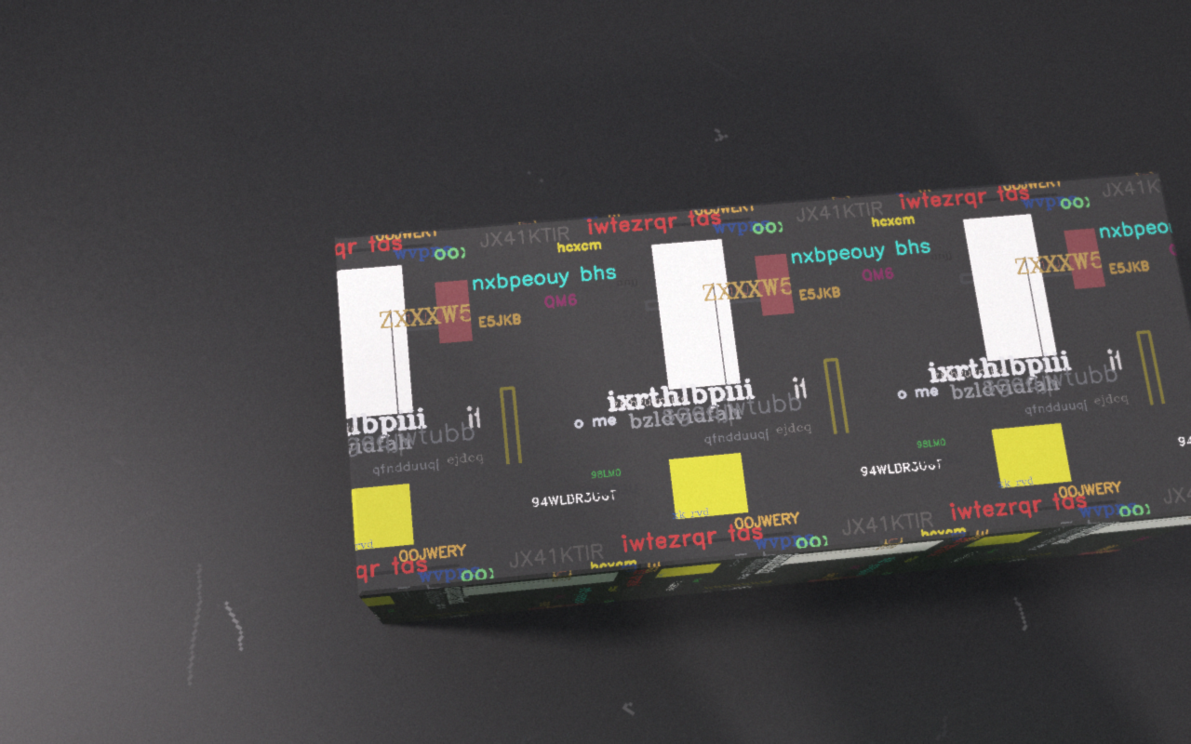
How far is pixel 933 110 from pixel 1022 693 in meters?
0.156

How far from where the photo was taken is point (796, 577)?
364 mm

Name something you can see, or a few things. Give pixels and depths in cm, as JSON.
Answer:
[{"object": "box", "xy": [762, 393], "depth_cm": 32.4}]

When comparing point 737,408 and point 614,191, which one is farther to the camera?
point 614,191

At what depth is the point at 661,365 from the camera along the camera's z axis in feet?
1.065

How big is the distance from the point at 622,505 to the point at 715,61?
15.1cm

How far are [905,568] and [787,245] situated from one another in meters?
0.092

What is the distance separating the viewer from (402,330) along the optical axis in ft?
1.061

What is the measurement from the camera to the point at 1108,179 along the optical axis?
1.120ft

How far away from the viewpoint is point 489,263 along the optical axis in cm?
32.8

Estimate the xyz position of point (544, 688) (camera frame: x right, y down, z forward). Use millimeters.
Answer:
(-12, 77, 370)

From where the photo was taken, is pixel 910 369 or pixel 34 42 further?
pixel 34 42

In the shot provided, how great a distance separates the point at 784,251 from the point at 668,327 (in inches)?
1.23

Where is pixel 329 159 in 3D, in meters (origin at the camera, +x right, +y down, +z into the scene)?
(-0.070, -0.056, 0.401)

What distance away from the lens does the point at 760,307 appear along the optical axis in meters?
0.329

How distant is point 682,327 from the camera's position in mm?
327

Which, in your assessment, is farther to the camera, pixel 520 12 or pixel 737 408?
pixel 520 12

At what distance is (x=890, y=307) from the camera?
1.085ft
